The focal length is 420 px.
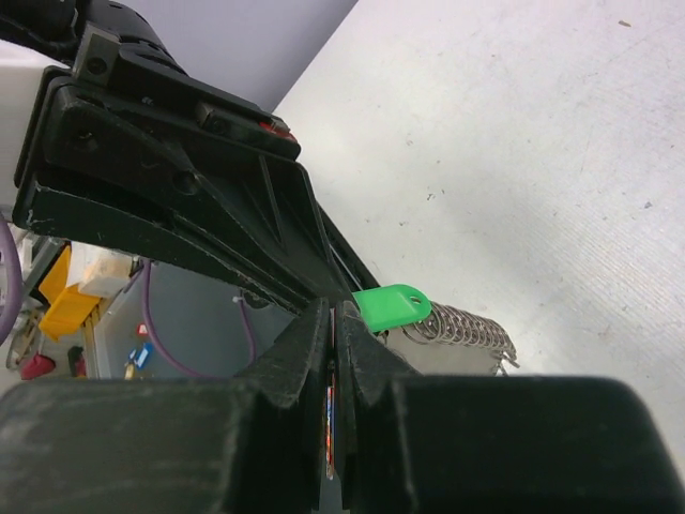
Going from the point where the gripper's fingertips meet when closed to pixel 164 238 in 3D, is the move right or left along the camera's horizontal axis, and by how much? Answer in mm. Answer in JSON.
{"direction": "left", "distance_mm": 63}

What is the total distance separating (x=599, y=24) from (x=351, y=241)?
33.7 centimetres

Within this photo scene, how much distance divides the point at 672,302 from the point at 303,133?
19.90 inches

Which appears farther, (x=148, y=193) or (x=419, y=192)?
(x=419, y=192)

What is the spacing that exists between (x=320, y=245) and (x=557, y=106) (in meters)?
0.344

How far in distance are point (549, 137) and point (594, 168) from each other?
0.055m

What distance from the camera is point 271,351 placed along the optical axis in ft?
0.311

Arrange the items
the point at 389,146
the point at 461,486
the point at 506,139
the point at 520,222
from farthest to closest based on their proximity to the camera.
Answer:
the point at 389,146 → the point at 506,139 → the point at 520,222 → the point at 461,486

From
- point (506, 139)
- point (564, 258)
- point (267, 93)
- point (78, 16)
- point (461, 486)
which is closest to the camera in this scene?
point (461, 486)

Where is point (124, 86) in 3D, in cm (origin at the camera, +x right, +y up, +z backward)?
(-7.7, 6.1, -14.9)

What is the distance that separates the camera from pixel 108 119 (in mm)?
131

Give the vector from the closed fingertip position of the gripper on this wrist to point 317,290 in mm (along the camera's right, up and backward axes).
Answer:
(-6, 5, -11)

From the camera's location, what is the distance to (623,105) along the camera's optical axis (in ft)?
1.210

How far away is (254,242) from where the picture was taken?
0.155m

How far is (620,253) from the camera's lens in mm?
337

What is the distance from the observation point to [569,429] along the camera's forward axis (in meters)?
0.031

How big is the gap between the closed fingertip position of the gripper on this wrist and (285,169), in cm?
7.6

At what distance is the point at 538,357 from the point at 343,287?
256 millimetres

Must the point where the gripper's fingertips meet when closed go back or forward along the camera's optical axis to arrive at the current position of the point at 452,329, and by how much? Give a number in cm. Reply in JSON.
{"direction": "forward", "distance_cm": 5.1}

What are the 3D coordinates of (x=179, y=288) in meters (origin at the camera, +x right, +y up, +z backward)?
(-0.280, -0.057, -0.731)

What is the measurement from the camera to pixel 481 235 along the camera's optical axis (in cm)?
41.7

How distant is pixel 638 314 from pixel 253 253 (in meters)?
0.309

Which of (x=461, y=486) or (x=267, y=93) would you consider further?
(x=267, y=93)

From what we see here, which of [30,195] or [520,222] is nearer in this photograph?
[30,195]

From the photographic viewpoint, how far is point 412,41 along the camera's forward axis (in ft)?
1.829

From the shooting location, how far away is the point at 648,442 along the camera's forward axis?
0.031 meters

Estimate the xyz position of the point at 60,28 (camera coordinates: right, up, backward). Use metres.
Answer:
(-0.122, 0.099, -0.182)
